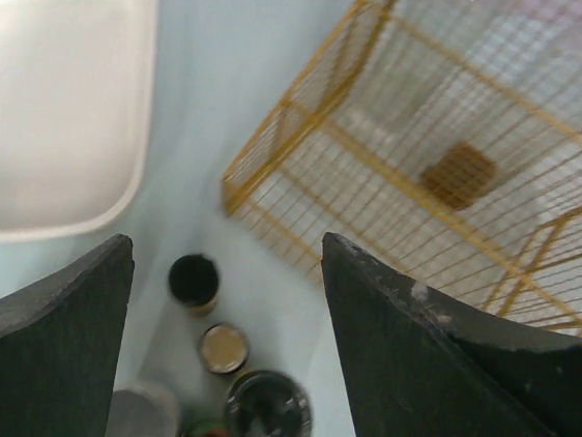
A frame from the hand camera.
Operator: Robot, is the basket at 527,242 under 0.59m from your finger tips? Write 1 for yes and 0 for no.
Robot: 1
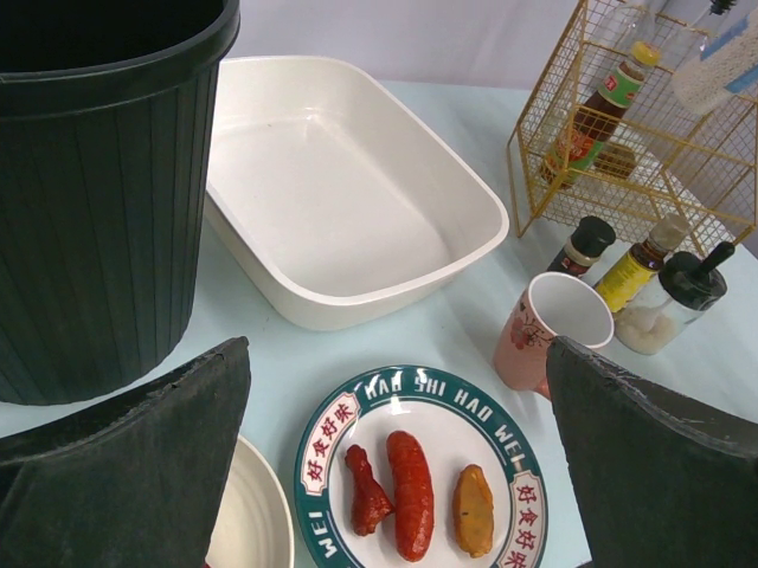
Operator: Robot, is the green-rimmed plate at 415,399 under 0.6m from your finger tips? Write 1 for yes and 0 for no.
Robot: 1
